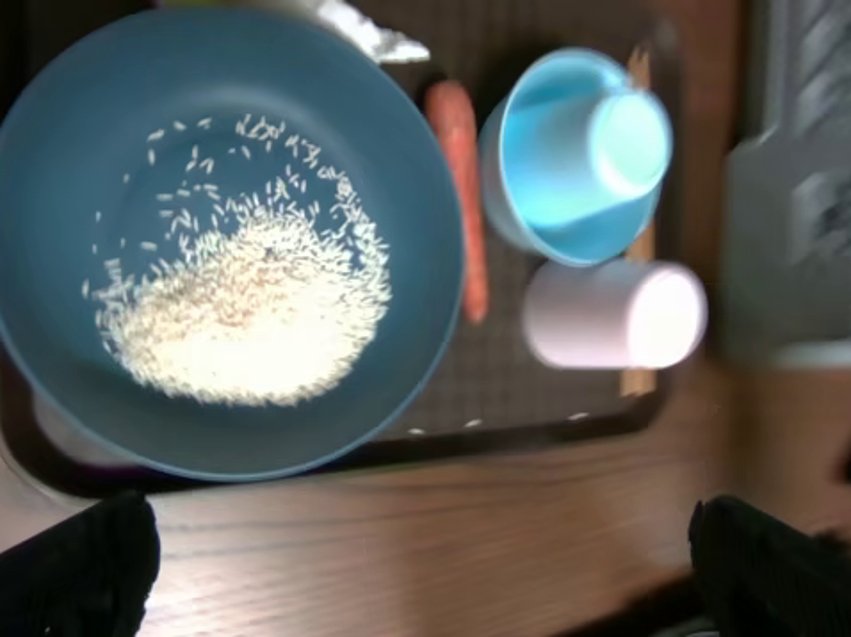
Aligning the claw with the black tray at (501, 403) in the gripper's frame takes 5 cm right and 14 cm down.
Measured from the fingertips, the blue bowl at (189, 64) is 25 cm away.
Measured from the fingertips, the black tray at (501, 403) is 28 cm away.
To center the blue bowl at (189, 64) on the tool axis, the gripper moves 11 cm left and 6 cm up.
